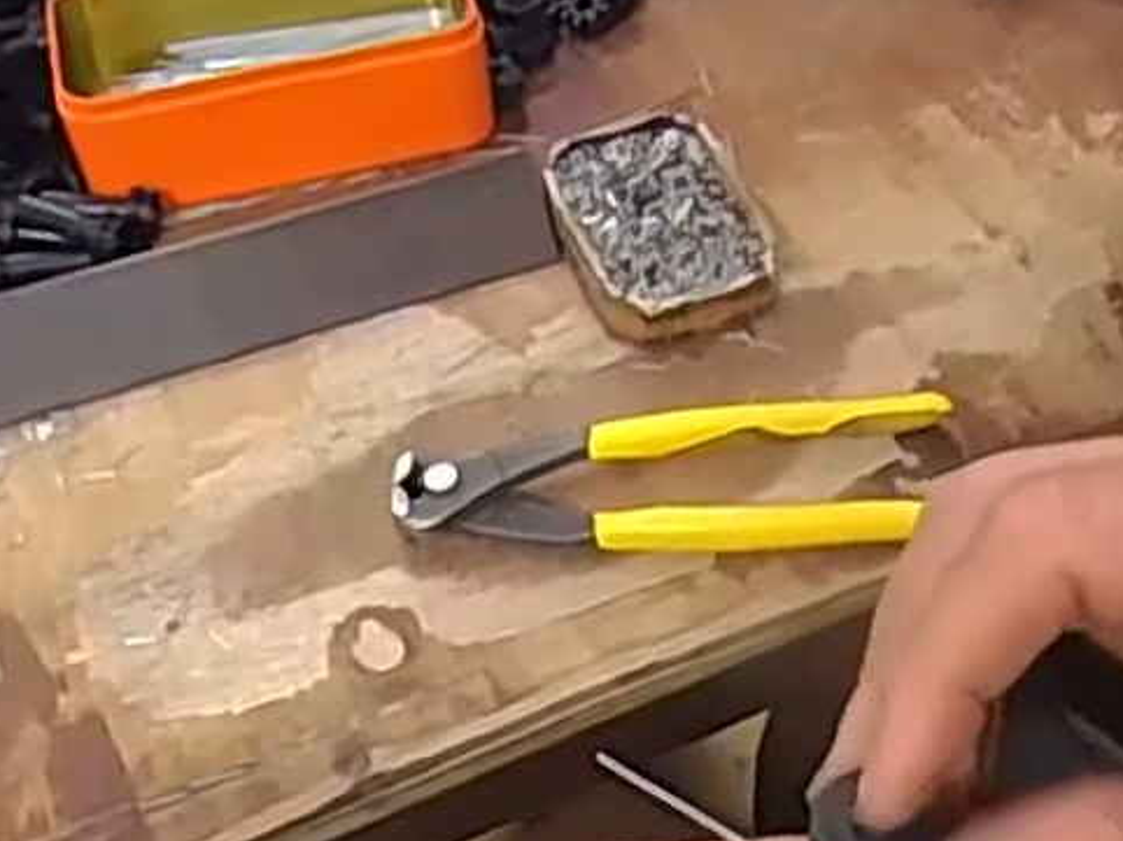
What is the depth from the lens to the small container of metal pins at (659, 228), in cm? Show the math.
Edge pixels: (627, 119), (698, 333)
Physical size across the view ≈ 7.6 cm
Apparent size = √((698 - 627)² + (333 - 119)²) = 225 px
Focal length ≈ 1590 px
Distance = focal length · physical size / apparent size = 1590 · 7.6 / 225 = 53.7 cm
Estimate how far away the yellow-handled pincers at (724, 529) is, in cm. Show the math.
Edge pixels: (398, 455), (945, 417)
Physical size across the view ≈ 16.2 cm
Apparent size = √((945 - 398)² + (455 - 417)²) = 548 px
Distance = focal length · physical size / apparent size = 1590 · 16.2 / 548 = 47.0 cm
